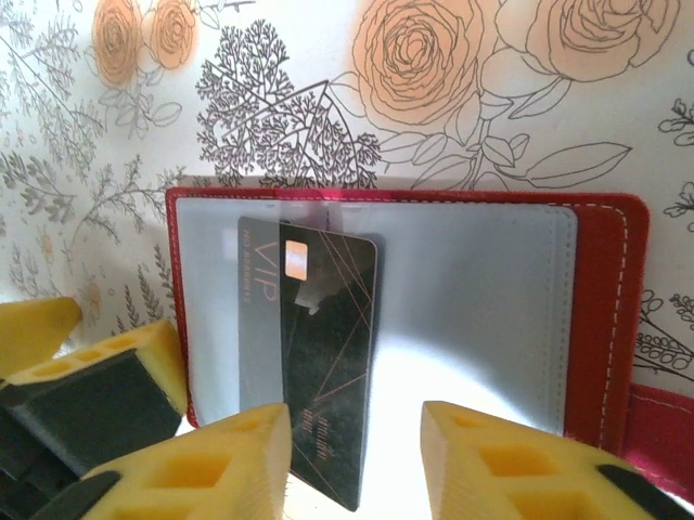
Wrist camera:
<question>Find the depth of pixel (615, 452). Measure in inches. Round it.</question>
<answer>4 in</answer>
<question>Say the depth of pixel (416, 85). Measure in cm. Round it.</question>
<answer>11 cm</answer>
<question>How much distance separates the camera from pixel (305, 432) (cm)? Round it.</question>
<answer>14 cm</answer>
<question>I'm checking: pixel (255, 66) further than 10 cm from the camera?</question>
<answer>yes</answer>
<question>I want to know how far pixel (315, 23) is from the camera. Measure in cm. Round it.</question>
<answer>12 cm</answer>
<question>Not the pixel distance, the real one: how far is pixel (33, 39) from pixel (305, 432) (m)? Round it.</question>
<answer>0.25 m</answer>
